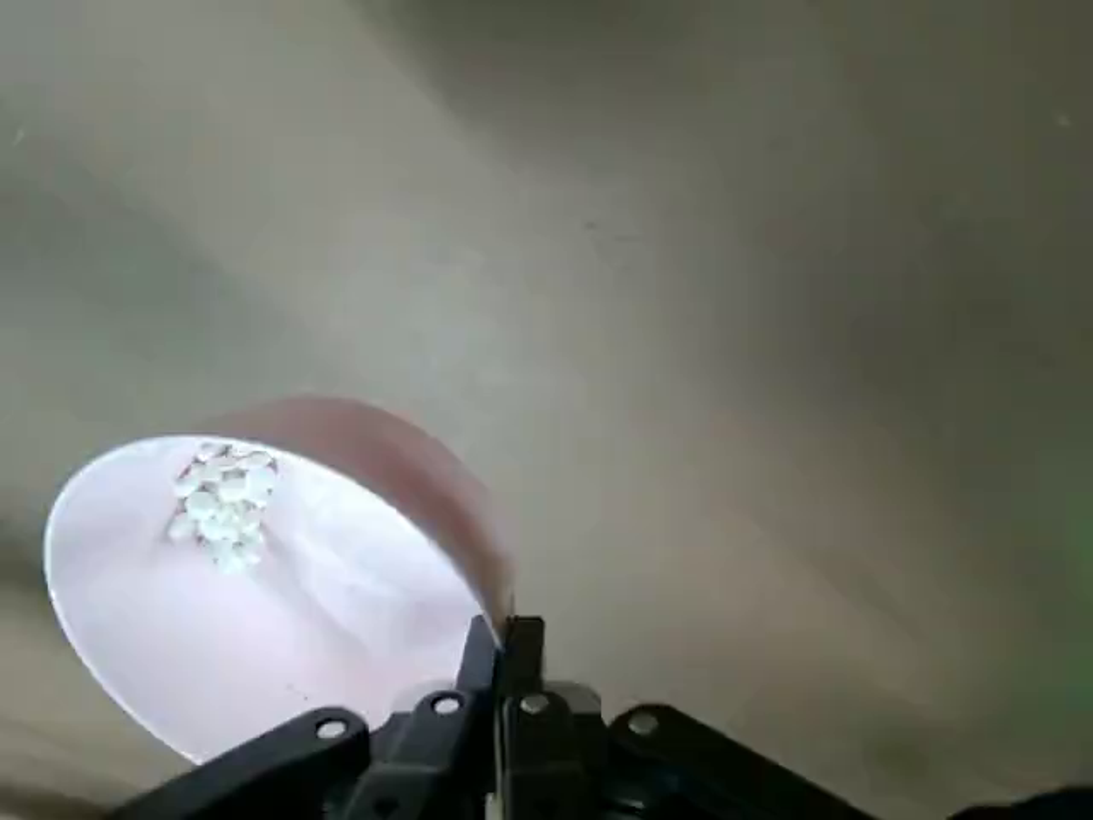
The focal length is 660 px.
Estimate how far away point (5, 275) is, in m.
0.320
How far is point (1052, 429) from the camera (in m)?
0.362
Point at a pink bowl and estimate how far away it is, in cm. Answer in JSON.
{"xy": [378, 571], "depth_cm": 20.1}
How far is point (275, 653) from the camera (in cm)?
19.4
